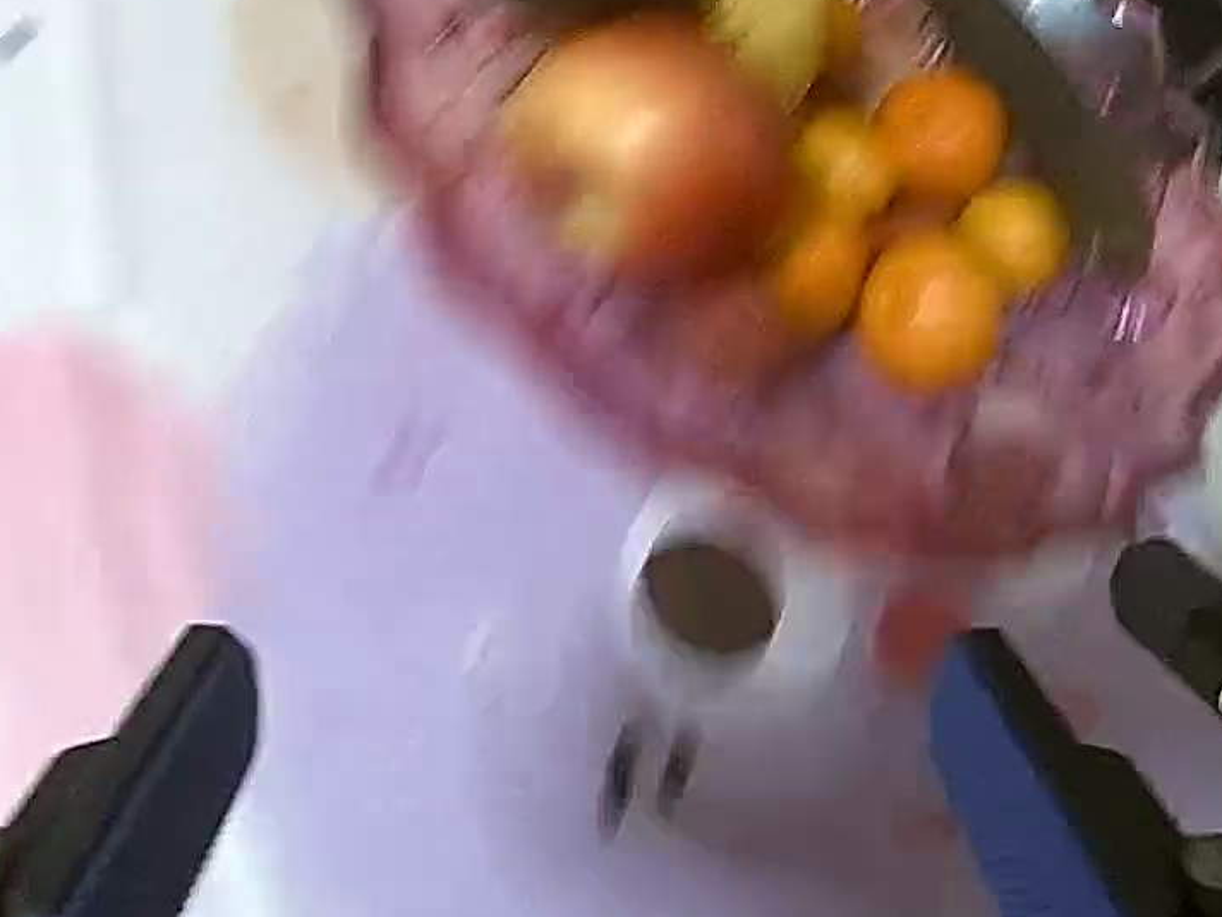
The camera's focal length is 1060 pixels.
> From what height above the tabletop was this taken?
25.1 cm
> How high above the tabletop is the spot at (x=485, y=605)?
0.0 cm
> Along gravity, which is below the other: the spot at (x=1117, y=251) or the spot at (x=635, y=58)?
The spot at (x=1117, y=251)
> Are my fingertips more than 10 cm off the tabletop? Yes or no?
Yes
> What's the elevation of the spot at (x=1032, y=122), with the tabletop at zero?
4.5 cm
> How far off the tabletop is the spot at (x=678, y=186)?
7.0 cm
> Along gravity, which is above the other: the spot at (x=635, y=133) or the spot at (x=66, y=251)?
The spot at (x=635, y=133)
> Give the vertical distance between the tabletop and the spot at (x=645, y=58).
7.9 cm
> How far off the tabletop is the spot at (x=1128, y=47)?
6.0 cm
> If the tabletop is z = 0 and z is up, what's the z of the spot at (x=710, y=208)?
6.6 cm
